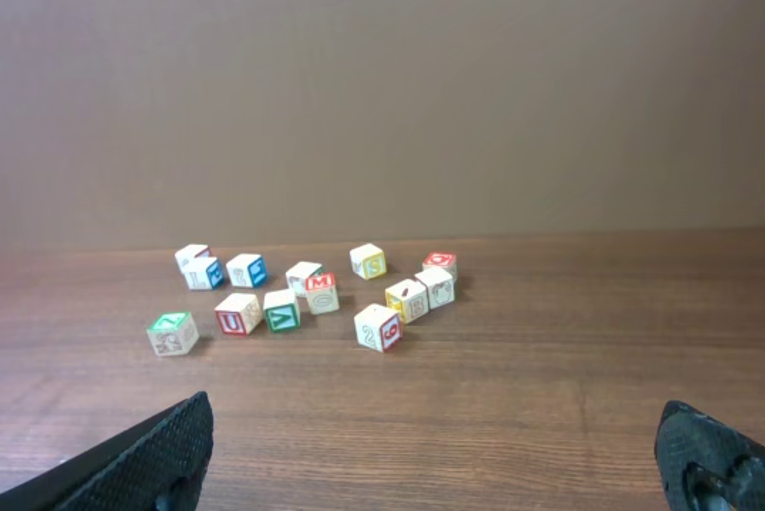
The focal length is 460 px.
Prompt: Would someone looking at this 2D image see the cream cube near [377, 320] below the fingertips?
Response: no

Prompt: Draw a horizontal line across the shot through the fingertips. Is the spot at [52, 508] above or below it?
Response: below

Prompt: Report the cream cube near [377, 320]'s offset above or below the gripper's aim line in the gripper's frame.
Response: down by 6.1 inches

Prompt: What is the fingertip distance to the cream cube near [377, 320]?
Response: 12.8 inches

